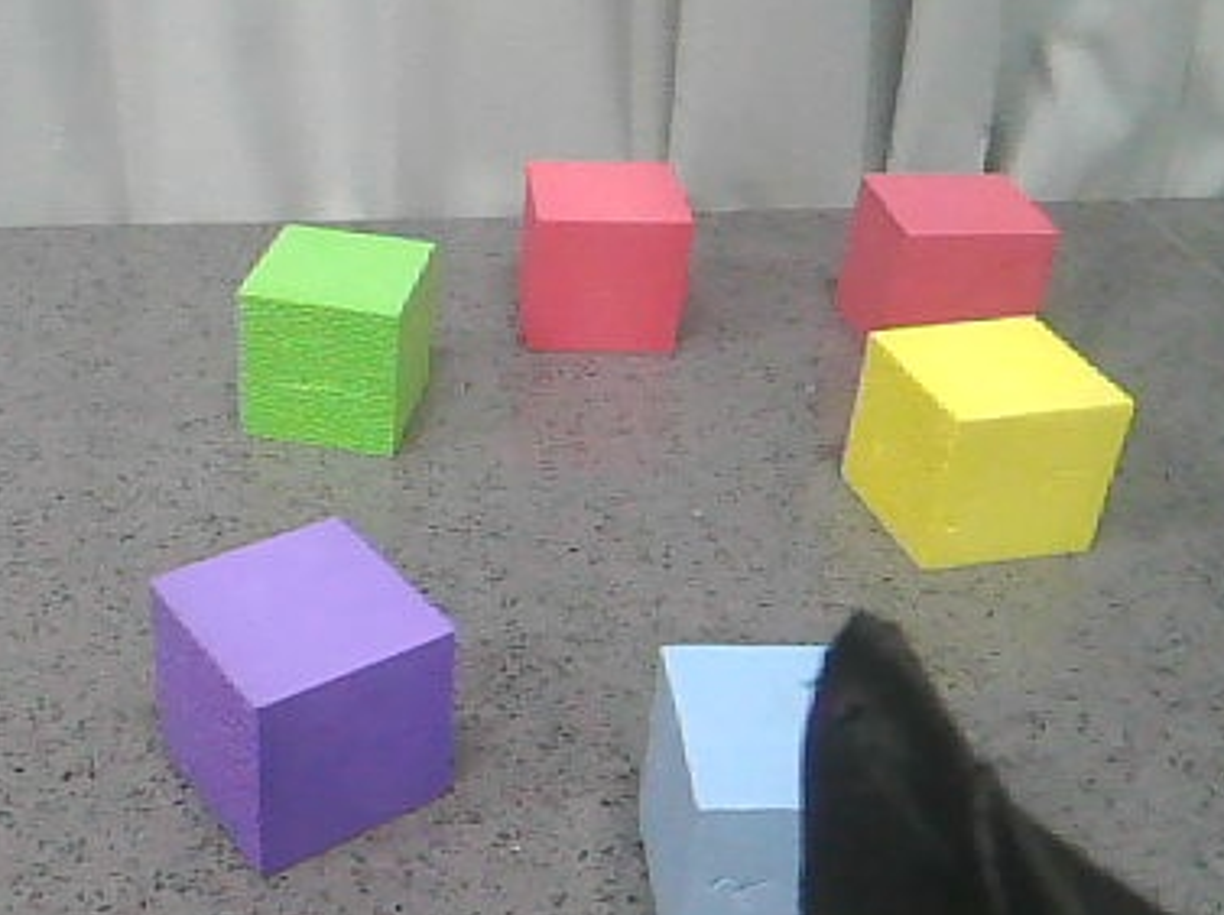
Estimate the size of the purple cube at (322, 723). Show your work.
Physical span ≈ 8.1 cm
Opposite edges: (263, 544), (359, 833)
Span in pixels = sqrt((359 - 263)^2 + (833 - 544)^2) = 305 px
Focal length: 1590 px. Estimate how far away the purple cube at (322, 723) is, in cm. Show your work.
Depth = focal length * physical span / span in pixels = 1590 * 8.1 / 305 = 42.2 cm
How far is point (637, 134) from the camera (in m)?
0.758
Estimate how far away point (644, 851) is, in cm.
42.6
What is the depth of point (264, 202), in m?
0.758
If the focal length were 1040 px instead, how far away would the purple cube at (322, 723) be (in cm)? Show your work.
Depth = focal length * physical span / span in pixels = 1040 * 8.1 / 305 = 27.6 cm
